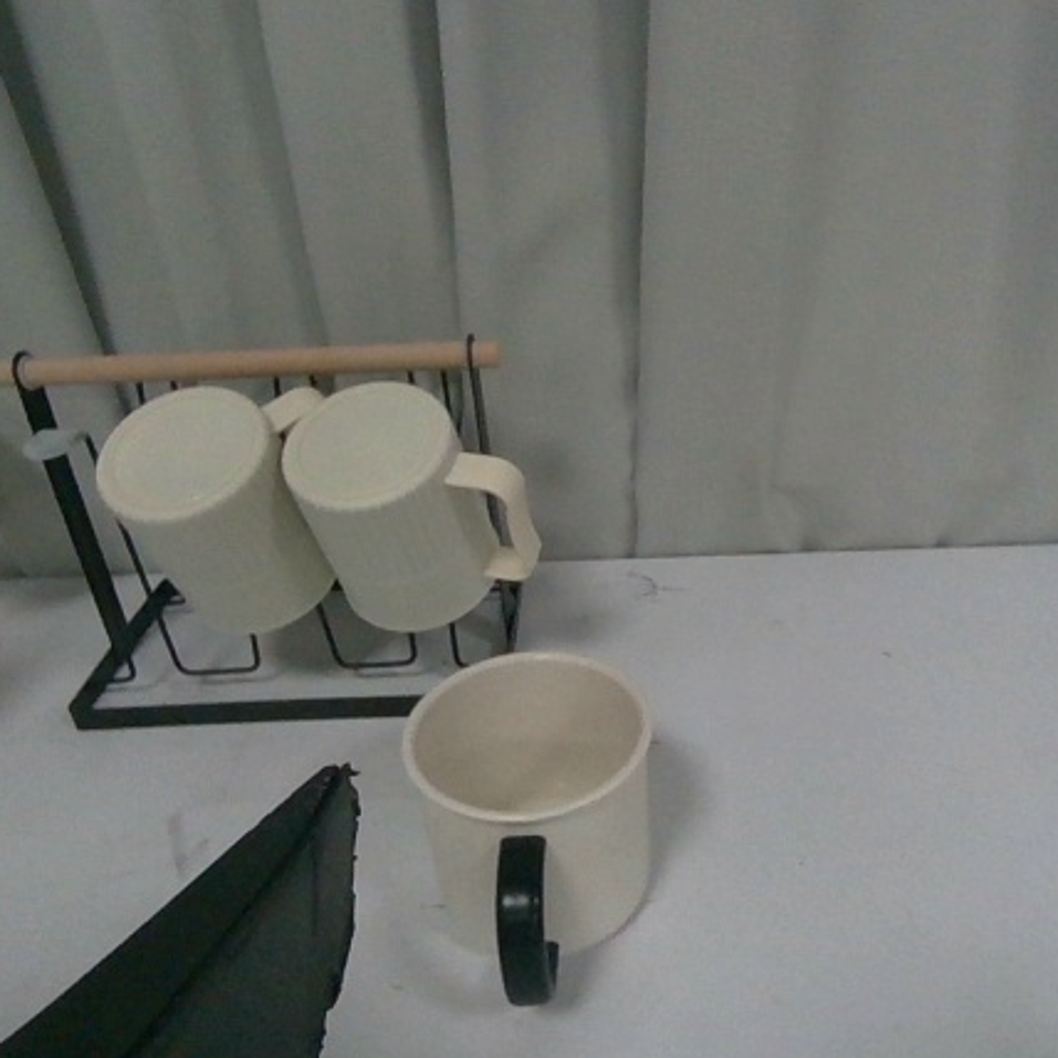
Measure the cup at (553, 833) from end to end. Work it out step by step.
Actual size: about 12.0 cm
Endpoints: (504, 655), (585, 948)
Size in pixels = sqrt((585 - 504)^2 + (948 - 655)^2) = 304 px
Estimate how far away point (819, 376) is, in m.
0.551
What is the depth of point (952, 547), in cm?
63.9
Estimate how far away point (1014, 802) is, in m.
0.448
